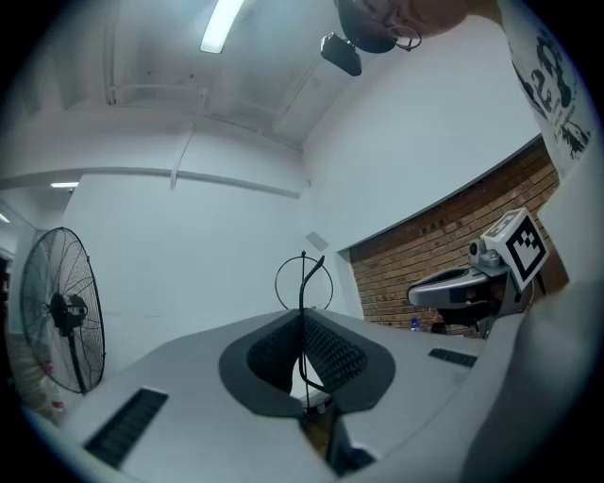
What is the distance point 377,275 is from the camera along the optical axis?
3.937ft

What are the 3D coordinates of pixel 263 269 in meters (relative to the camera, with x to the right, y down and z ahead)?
(-0.313, 0.250, 1.127)

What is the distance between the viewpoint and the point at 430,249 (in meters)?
0.845

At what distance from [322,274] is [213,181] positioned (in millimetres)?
1395

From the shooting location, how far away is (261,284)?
1.072 metres

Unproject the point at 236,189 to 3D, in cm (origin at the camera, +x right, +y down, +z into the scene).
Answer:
(-63.0, -47.9, 125.5)

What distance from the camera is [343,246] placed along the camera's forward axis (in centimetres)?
135.2

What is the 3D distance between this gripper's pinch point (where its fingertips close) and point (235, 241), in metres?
1.114

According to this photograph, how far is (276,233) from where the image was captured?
4.344ft

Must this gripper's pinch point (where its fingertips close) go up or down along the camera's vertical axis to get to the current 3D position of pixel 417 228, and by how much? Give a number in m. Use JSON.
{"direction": "up", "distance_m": 0.134}

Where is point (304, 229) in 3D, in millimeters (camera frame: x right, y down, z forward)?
(25, -100, 1539)

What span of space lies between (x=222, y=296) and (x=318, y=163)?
1813 mm

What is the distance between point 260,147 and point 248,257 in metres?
1.407

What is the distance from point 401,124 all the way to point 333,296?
1.702 m

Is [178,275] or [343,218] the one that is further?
[343,218]

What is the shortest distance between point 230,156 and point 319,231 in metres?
1.289

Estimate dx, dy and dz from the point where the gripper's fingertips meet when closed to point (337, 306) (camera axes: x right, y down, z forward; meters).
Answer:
(0.329, 0.591, 1.152)

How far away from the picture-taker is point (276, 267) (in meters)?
1.199

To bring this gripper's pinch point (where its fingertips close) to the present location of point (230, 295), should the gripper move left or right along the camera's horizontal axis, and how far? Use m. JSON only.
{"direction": "left", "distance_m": 0.517}

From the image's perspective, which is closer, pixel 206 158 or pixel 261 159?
pixel 206 158

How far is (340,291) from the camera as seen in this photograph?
1.263 metres

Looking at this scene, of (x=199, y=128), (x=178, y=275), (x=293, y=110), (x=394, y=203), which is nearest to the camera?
(x=178, y=275)

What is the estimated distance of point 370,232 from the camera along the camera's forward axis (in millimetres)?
1147

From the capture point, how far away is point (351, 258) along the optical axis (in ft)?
4.898

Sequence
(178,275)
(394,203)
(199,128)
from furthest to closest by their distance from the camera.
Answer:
(199,128) → (394,203) → (178,275)

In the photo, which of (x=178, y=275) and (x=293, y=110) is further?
(x=293, y=110)

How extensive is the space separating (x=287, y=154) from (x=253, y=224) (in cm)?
125.5
